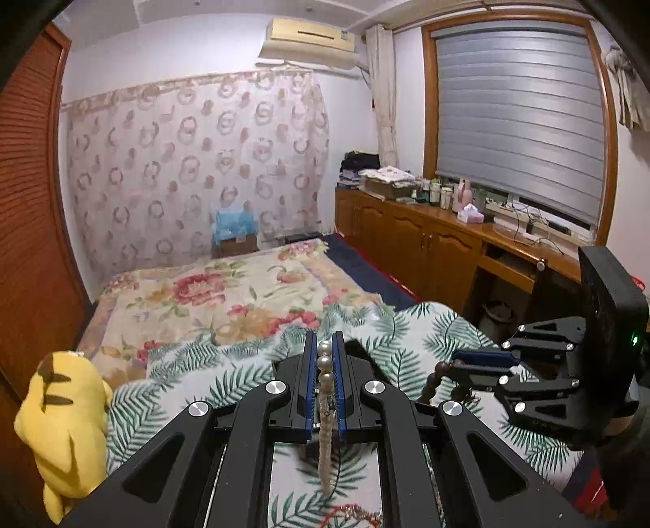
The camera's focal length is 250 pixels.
Is it the spot at x=470, y=366 or the spot at x=279, y=120 that's farther from the camera? -> spot at x=279, y=120
Is it the spot at x=177, y=194 or the spot at x=266, y=204 that's farther from the camera? -> spot at x=266, y=204
Is it the spot at x=326, y=206 or the spot at x=476, y=194 that's farther from the camera? -> spot at x=326, y=206
At what distance from the camera does the spot at x=410, y=272 appear? In centimeters, please. Just the number. -> 170
Judging from the image, how far is the spot at x=476, y=194 from the spot at x=326, y=206? In centimeters, please. Just the number. -> 139
